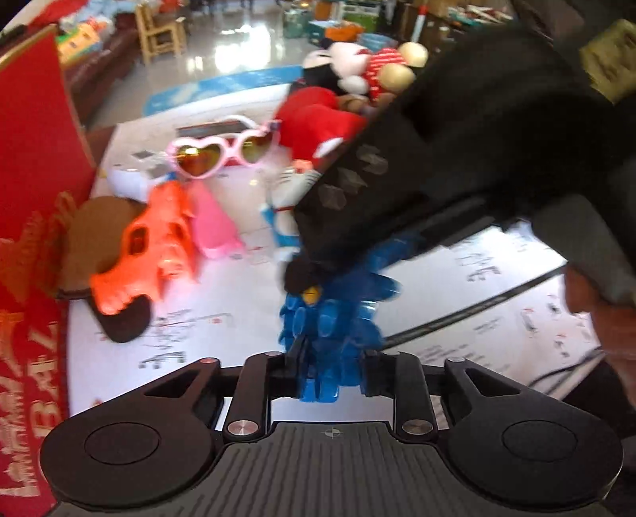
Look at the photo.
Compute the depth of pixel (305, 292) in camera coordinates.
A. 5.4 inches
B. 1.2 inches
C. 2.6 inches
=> A
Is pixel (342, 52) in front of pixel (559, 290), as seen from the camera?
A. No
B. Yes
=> A
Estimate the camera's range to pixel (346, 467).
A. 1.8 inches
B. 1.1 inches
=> A
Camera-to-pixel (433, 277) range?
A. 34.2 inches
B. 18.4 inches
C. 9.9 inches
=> C
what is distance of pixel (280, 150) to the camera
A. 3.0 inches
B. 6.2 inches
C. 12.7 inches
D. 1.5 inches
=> C
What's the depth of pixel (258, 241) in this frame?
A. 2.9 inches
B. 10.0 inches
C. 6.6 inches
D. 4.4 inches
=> B
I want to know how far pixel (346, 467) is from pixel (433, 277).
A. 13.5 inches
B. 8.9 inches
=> B
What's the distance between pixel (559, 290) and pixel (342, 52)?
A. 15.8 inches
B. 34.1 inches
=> A
